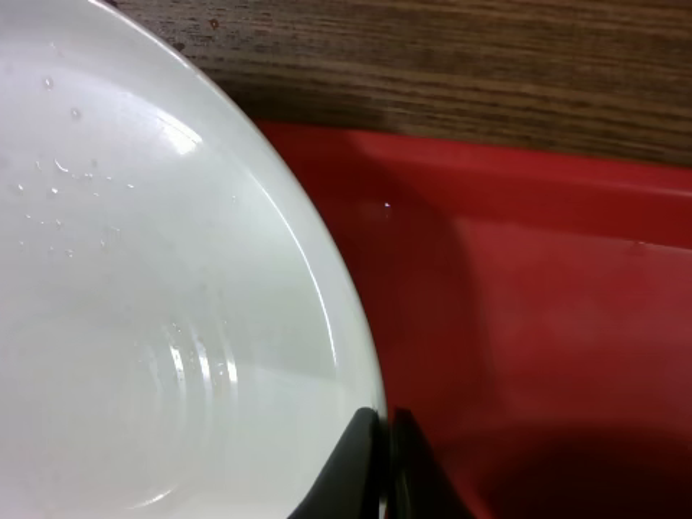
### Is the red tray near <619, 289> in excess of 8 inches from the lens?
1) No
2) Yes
1) No

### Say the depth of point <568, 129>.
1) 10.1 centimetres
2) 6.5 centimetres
1) 10.1 centimetres

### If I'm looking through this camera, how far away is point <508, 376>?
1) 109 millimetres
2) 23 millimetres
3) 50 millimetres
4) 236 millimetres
1) 109 millimetres

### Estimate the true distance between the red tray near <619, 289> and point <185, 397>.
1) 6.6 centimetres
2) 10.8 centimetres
2) 10.8 centimetres

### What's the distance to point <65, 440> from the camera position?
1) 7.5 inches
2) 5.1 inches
2) 5.1 inches

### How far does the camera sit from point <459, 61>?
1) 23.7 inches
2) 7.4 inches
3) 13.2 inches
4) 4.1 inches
4) 4.1 inches

